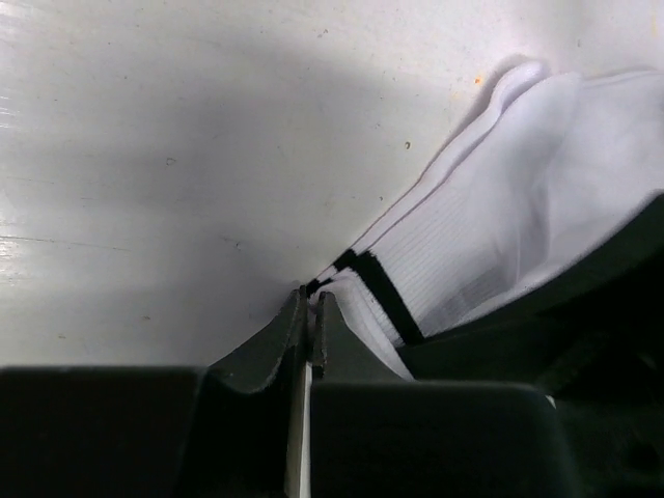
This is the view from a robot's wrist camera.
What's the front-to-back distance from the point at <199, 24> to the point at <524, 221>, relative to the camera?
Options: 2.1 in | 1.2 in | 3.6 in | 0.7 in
3.6 in
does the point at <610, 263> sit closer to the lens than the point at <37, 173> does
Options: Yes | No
No
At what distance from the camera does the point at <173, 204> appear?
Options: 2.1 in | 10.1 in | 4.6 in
4.6 in
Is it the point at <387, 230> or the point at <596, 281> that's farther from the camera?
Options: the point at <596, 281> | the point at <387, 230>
the point at <387, 230>
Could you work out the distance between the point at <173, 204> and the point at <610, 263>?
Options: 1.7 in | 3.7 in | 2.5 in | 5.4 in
5.4 in
